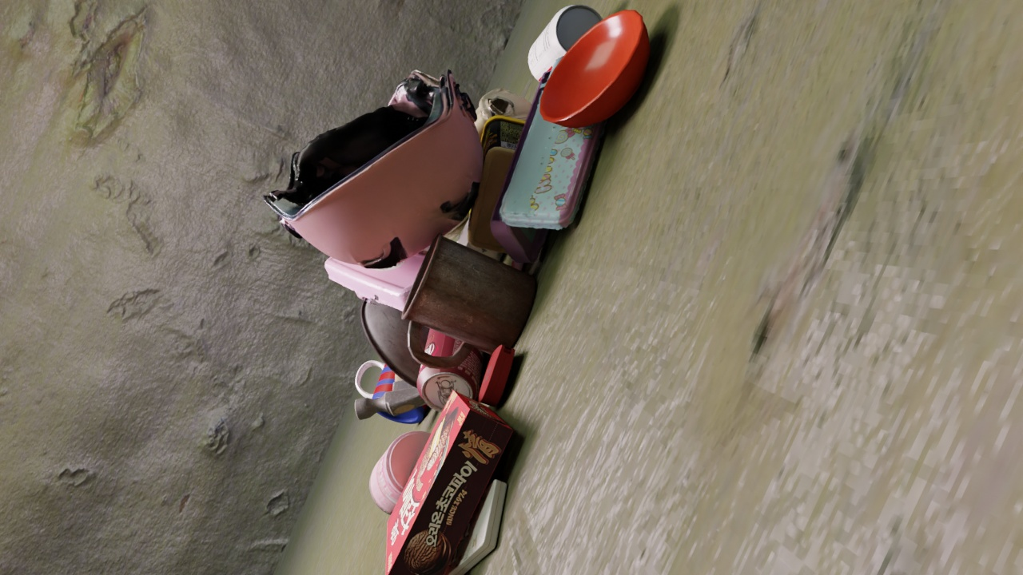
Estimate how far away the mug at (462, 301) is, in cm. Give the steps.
Edge pixels: (416, 276), (527, 321)
Actual span ≈ 11.5 cm
Span in pixels = √((527 − 416)² + (321 − 276)²) = 120 px
Focal length ≈ 730 px
Distance = focal length × actual span / span in pixels = 730 × 11.5 / 120 = 70.0 cm
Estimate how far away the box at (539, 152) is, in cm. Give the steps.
Edge pixels: (556, 66), (497, 240)
Actual span ≈ 18.2 cm
Span in pixels = √((556 − 497)² + (240 − 66)²) = 184 px
Distance = focal length × actual span / span in pixels = 730 × 18.2 / 184 = 72.2 cm
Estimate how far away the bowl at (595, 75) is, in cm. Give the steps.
Edge pixels: (542, 118), (642, 17)
Actual span ≈ 12.8 cm
Span in pixels = √((642 − 542)² + (118 − 17)²) = 142 px
Distance = focal length × actual span / span in pixels = 730 × 12.8 / 142 = 65.8 cm
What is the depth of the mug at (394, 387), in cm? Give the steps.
Edge pixels: (355, 409), (428, 409)
Actual span ≈ 10.2 cm
Span in pixels = 428 − 355 = 73 px
Distance = focal length × actual span / span in pixels = 730 × 10.2 / 73 = 102.0 cm
